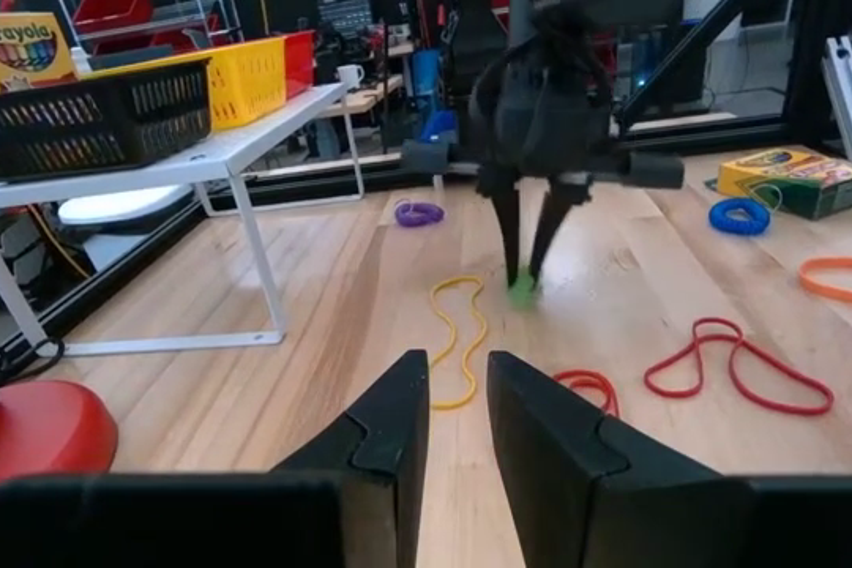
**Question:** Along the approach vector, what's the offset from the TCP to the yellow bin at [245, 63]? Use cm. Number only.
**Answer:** 33.2

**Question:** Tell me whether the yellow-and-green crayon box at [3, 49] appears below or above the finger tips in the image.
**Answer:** above

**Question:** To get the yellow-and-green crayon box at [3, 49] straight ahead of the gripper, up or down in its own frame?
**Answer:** up

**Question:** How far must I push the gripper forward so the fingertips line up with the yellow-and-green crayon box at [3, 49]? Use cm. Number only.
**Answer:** 25.8

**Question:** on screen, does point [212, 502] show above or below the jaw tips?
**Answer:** below

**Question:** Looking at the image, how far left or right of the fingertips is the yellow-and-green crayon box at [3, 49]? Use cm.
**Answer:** 27.2 to the left

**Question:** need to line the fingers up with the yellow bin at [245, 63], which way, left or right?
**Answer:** left

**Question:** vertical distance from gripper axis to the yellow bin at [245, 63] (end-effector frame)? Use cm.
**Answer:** 8.5 up

